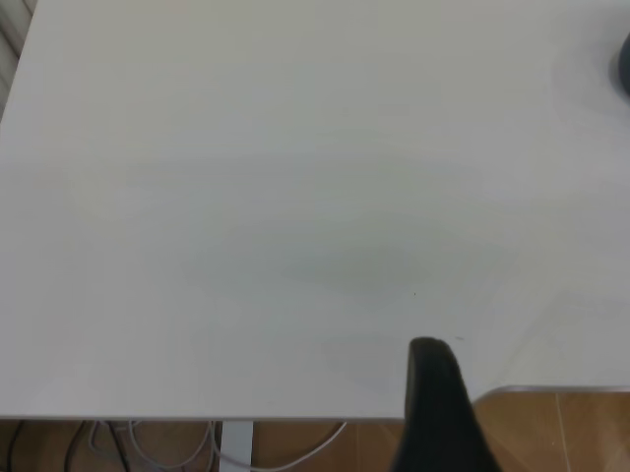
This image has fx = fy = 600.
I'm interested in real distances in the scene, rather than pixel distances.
[request] Measure the straight-line distance from the spot at pixel (210, 399) to the spot at pixel (188, 257).
[reply] 4.9 in
[request] depth of the spot at pixel (319, 248)
[reply] 20.2 in
[request] Depth estimate for the spot at pixel (307, 396), please.
[reply] 17.9 in
[request] i need the depth for the spot at pixel (555, 157)
[reply] 21.5 in
[request] The spot at pixel (210, 399) vs the spot at pixel (546, 143), which is nearer the lens?
[reply] The spot at pixel (210, 399)
[request] How far is the spot at pixel (188, 257) from where the picture was taken?
[reply] 20.1 in
